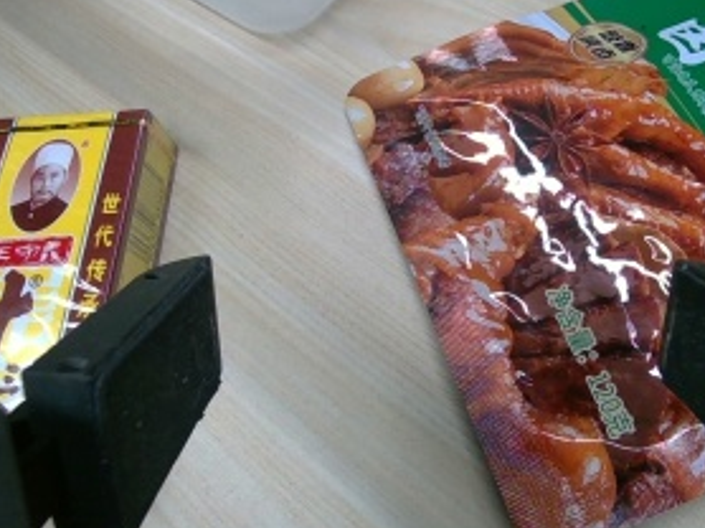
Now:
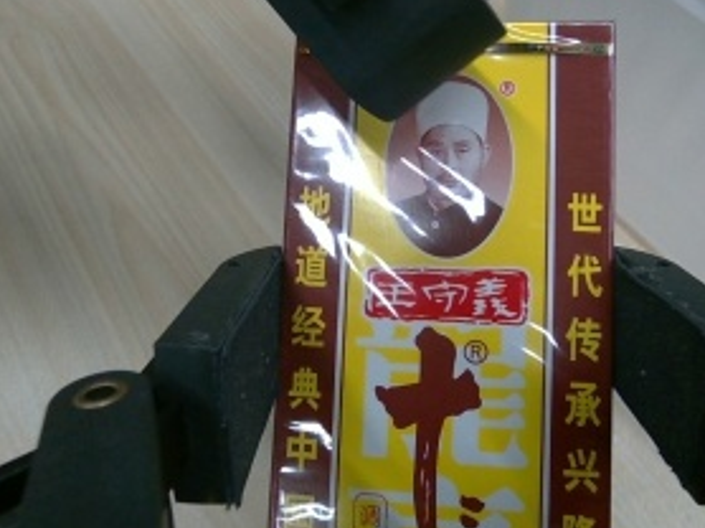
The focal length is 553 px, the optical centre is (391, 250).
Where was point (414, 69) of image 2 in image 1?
moved
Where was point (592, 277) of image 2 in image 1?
moved
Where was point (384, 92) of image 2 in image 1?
moved
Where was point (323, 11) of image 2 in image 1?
moved
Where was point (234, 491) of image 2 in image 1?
on the gripper
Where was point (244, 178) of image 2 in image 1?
out of view
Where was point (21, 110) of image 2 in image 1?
out of view
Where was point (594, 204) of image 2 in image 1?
moved
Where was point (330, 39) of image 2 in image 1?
moved
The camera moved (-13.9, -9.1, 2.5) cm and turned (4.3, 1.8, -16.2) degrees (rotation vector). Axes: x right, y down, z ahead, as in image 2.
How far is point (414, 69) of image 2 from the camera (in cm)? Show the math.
In image 1: it moved, so can't triangulate
Depth by eye ≈ 6.9 cm
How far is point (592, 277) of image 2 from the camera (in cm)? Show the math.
In image 1: it moved, so can't triangulate
Depth by eye ≈ 8.3 cm
